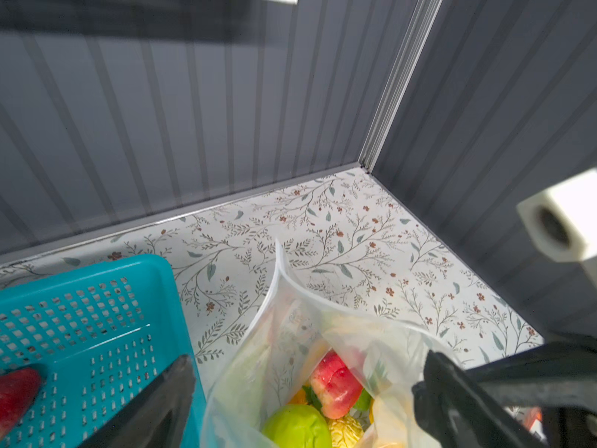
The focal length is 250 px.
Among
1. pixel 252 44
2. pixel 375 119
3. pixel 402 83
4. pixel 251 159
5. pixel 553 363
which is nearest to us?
pixel 553 363

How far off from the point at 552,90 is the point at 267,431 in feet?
2.049

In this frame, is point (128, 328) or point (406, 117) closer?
point (128, 328)

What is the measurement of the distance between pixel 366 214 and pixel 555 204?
499mm

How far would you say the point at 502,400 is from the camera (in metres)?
0.103

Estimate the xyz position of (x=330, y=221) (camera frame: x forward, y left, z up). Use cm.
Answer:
(56.5, -7.3, 0.6)

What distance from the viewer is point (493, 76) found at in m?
0.465

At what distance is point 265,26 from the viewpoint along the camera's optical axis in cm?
40.4

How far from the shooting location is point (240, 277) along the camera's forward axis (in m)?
0.441

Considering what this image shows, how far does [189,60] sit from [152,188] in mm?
225

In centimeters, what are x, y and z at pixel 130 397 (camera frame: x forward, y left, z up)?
(31.4, 20.3, -19.6)

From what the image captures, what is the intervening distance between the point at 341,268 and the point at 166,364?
1.015 feet

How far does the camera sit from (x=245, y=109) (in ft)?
1.571

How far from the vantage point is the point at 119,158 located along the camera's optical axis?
16.65 inches

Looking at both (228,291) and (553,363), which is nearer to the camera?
(553,363)

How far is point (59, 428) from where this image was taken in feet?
0.945

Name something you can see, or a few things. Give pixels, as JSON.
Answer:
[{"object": "bag", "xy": [284, 307]}]

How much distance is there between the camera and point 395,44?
0.561 m
